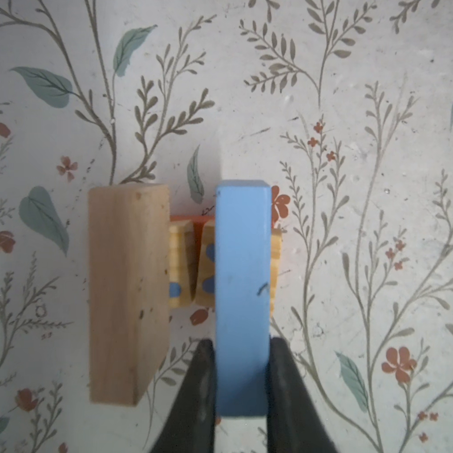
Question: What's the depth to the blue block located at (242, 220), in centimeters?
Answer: It's about 7.9cm away.

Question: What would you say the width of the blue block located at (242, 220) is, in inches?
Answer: I'd put it at 0.6in.

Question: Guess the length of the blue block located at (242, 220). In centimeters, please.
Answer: It's 6.1cm long.

